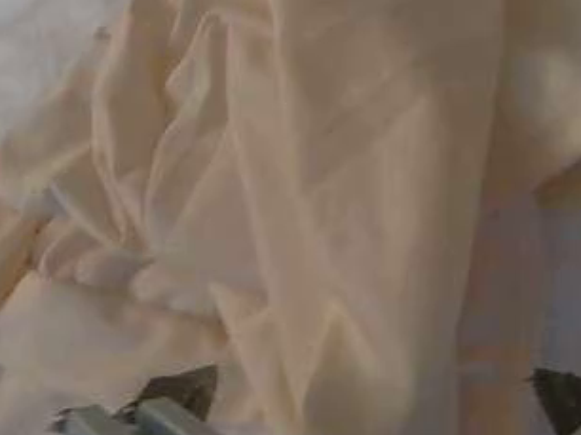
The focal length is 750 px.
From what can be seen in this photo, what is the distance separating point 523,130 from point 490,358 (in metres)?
0.079

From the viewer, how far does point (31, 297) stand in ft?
1.099

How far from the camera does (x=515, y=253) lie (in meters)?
0.255

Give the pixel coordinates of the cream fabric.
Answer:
(369, 133)

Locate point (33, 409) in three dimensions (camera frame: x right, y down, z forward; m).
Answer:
(-0.109, 0.082, 0.324)

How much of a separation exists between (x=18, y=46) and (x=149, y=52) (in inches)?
13.34

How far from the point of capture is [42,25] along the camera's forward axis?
0.611 metres

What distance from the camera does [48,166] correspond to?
35.6cm

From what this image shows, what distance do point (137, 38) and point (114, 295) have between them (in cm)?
11.5

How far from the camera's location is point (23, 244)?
1.155 ft

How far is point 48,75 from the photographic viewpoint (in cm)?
57.6

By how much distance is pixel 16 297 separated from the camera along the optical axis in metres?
0.343

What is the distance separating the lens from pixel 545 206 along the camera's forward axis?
0.874ft

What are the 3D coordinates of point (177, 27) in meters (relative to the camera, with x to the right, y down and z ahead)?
(-0.051, -0.086, 0.339)
